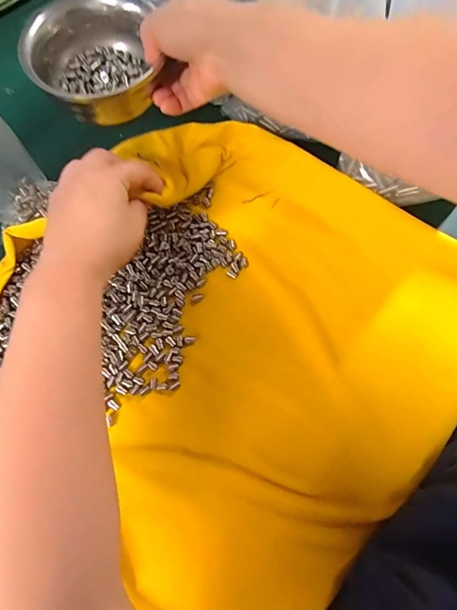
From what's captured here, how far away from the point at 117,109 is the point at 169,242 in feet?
0.415

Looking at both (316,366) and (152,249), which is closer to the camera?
(316,366)

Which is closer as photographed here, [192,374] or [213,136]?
[192,374]

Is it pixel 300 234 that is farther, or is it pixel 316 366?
pixel 300 234

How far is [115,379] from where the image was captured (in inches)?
13.12

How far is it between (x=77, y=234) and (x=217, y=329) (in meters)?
0.151

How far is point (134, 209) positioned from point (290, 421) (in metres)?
0.215

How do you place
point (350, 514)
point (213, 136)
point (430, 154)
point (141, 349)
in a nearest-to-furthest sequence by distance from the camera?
point (430, 154) → point (350, 514) → point (141, 349) → point (213, 136)

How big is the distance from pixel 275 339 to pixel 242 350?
0.103 ft

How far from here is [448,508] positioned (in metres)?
0.227

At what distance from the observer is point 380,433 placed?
1.021ft

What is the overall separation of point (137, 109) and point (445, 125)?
0.255m

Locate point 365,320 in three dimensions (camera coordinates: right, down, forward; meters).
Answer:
(0.124, 0.014, 0.343)

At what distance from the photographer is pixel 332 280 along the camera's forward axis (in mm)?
356

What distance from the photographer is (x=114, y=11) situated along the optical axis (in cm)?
33.1

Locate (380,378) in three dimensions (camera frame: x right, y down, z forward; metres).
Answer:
(0.131, 0.064, 0.327)

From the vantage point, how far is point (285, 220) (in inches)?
14.94

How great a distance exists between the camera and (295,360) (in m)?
0.334

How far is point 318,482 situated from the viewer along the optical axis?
0.988 feet

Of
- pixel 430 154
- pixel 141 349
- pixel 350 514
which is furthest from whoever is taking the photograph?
pixel 141 349

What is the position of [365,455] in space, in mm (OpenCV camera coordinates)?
(111, 122, 306)

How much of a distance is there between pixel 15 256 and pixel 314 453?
33.0cm

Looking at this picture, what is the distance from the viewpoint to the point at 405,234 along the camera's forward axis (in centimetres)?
34.5
